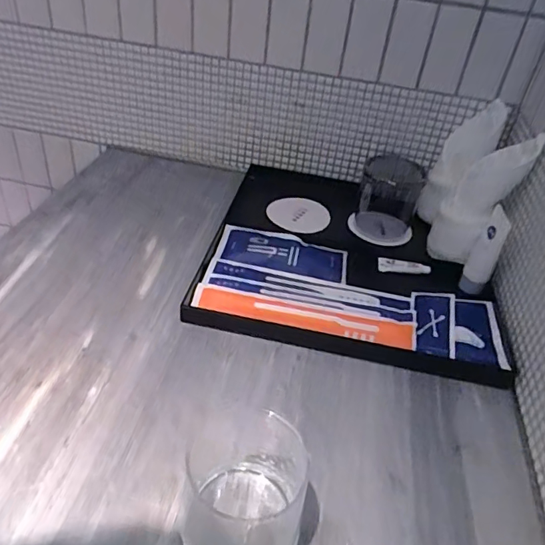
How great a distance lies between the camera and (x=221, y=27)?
0.58 metres

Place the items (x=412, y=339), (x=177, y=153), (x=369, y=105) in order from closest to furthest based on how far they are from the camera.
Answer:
(x=412, y=339)
(x=369, y=105)
(x=177, y=153)

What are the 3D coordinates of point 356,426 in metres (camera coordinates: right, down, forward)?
(0.068, 0.125, 0.392)

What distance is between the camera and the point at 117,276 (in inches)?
19.79

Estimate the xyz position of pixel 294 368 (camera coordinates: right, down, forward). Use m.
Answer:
(0.019, 0.086, 0.433)

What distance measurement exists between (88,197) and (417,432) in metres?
0.45

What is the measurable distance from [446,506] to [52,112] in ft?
2.27

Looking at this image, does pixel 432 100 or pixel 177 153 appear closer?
pixel 432 100

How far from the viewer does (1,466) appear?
1.111ft

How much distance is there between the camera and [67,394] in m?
0.39

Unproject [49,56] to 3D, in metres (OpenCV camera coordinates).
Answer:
(-0.298, -0.289, 0.647)

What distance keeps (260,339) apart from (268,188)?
0.27m

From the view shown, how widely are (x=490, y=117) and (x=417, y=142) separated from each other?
93mm

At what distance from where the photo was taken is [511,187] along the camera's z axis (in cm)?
51.7

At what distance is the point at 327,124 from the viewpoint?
2.087 feet

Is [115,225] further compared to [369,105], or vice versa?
[369,105]

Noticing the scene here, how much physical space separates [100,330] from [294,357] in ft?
0.58

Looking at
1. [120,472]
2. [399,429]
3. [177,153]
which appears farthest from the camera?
[177,153]

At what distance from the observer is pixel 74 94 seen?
2.208 ft

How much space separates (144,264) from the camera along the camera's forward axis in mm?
521

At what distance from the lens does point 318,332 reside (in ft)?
1.46

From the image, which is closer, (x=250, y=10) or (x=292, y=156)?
(x=250, y=10)

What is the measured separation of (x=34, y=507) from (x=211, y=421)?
13.0cm
